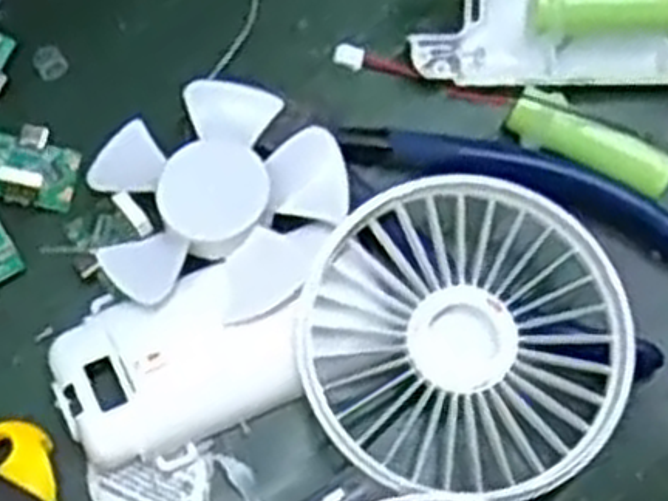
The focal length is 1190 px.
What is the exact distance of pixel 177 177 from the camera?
13.03 inches

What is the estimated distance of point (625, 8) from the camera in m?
0.356

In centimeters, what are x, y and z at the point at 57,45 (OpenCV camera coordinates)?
(-8.4, -6.3, 36.0)

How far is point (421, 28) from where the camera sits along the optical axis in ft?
1.229

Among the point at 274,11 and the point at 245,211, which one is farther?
the point at 274,11

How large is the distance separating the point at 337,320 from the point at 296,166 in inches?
1.82

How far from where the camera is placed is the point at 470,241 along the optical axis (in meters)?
0.337

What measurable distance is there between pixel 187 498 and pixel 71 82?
0.428 ft

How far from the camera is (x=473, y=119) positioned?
1.191 feet

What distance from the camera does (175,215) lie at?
0.327m

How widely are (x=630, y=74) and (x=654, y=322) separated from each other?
79 millimetres

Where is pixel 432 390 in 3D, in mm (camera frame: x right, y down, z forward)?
(26, 38, 324)

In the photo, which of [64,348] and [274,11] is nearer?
[64,348]

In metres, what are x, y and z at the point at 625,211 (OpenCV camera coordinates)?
(0.083, -0.011, 0.352)

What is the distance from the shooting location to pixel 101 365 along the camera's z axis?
0.319 metres

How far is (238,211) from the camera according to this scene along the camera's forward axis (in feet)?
1.074

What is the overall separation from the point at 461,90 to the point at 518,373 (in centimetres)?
9.0

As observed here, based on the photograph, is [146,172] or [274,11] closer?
[146,172]

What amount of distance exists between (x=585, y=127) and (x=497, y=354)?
0.073 metres

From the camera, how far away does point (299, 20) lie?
0.373 meters
